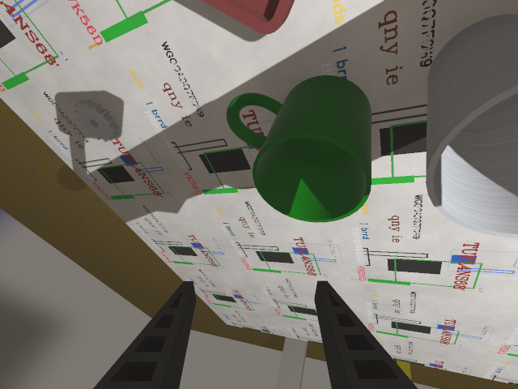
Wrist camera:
nearer to end effector the mug near 308,163 vs pixel 29,28 ... mug near 308,163
range to the cup near 486,143 (centimetres) ... 17.4
left/right shift for the cup near 486,143 (centimetres) ... 15.5 to the right
side offset from the jaws to pixel 145,125 (centimetres) ... 13.2 to the left
depth to pixel 375,146 (centimetres) ... 24.3
wrist-cam TCP alignment to pixel 375,146 (centimetres) ... 11.3 to the right / 2.1 up
the cup near 486,143 up/down offset (gripper frame) (centimetres) ... 4.6 up
